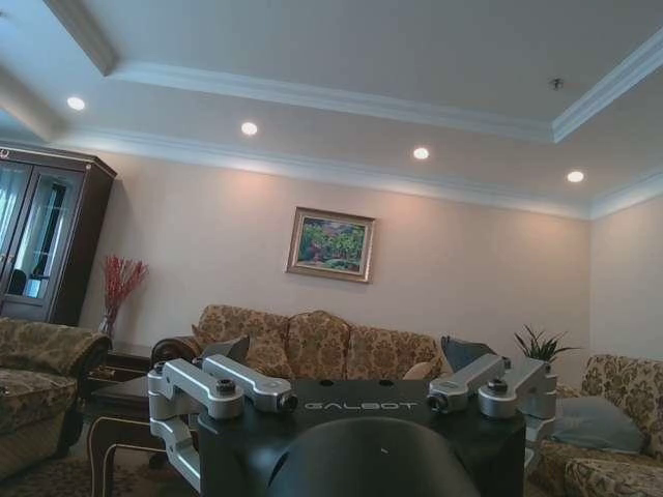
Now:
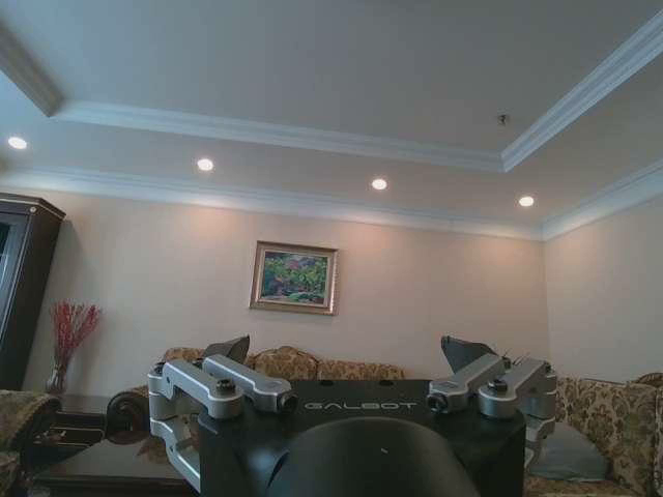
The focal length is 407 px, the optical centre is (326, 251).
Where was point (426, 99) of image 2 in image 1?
[475, 61]
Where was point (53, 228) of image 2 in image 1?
[105, 186]
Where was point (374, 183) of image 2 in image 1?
[415, 152]
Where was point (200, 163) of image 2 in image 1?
[244, 126]
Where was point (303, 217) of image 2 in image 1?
[342, 186]
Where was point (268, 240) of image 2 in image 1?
[308, 207]
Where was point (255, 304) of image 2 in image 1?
[291, 269]
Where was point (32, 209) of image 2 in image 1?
[88, 167]
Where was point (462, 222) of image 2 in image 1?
[505, 197]
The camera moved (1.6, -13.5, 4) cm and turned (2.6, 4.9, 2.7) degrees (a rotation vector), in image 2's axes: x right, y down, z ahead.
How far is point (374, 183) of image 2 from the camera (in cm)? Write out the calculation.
Same point in image 1: (415, 152)
Lens distortion: small
Without the rotation = (415, 152) rotated by (-2.6, -4.9, -2.7) degrees = (374, 169)
Parallax in y = 169 - 183 = -14 px
Pixels from centre = 169 - 251 = -82 px
Depth = (focal length * move down - pixels from centre * move ahead) / parallax = (407 * (-13.5) - (-82) * 4) / (-14) = (-5494.5 - (-328)) / (-14) = -5166.5 / (-14) = 369.0 cm
